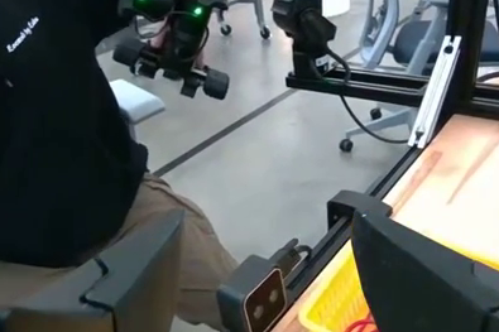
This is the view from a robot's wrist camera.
Question: how much further forward from the jaw tips to the dark jacket @ (12, 171)
In m, please.
Answer: 0.339 m.

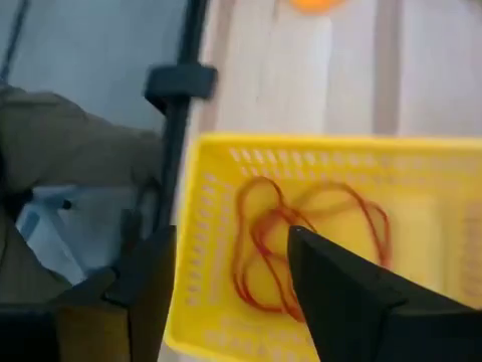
Question: how much further forward from the jaw tips to the yellow tray @ (443, 182)
In m, please.
Answer: 0.062 m.

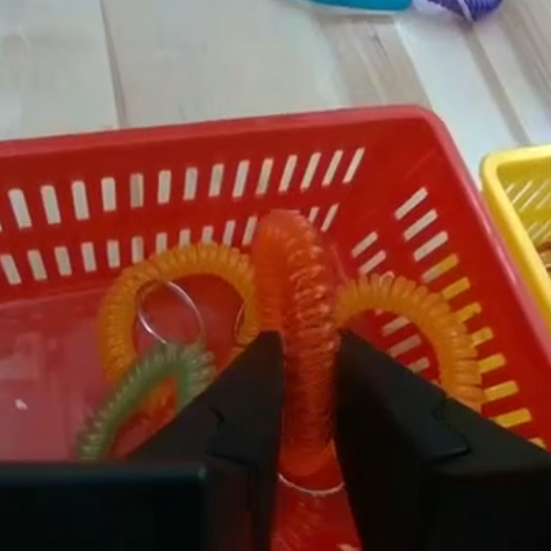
Question: how much further forward from the jaw tips to the purple coil @ (471, 4)
In m, please.
Answer: 0.190 m.

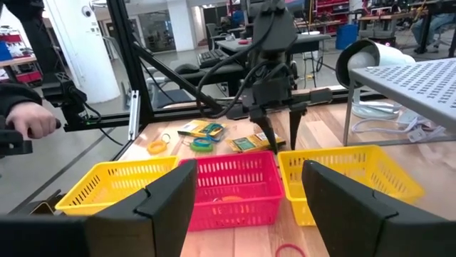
Question: how much further forward from the jaw tips to the yellow tray @ (115, 178)
In m, please.
Answer: 0.258 m.

